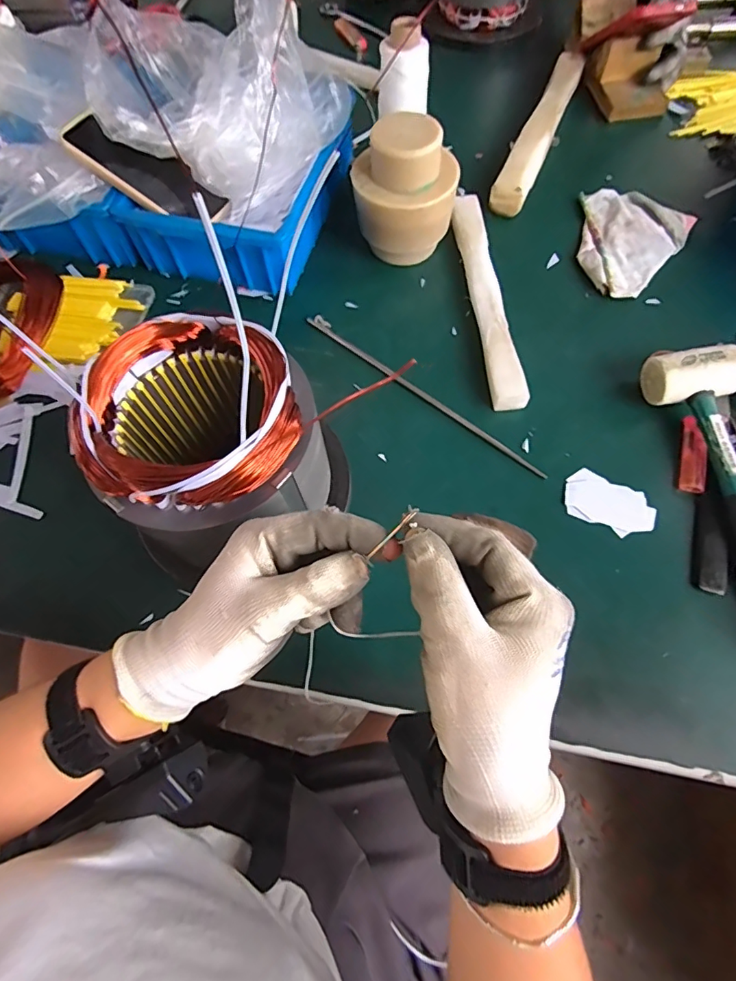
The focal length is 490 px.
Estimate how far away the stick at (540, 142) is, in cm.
65.7
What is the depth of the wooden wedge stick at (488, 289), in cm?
55.0
